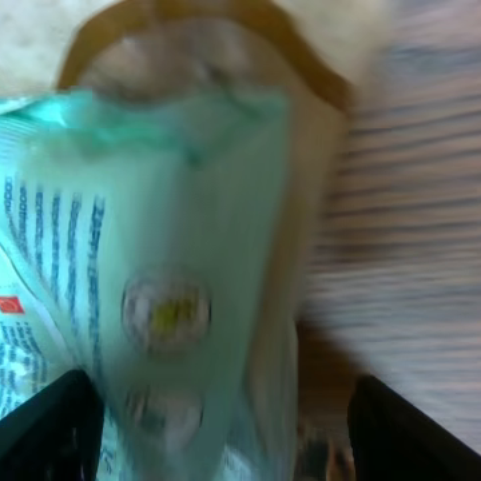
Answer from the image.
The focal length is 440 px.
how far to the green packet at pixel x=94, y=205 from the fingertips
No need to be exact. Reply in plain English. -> Measured from the fingertips, the green packet at pixel x=94, y=205 is 0.05 metres away.
